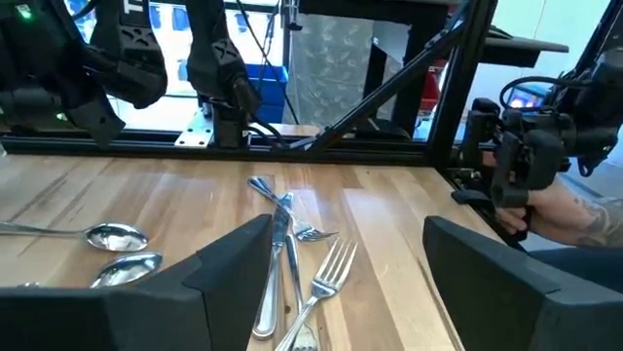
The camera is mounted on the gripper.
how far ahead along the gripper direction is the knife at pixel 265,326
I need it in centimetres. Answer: 10.1 cm.
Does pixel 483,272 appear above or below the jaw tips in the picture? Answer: Below.
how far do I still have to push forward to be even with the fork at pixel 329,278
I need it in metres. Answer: 0.158 m.
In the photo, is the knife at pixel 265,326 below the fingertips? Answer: Yes.
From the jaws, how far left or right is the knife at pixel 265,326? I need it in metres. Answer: Left: 0.050 m.
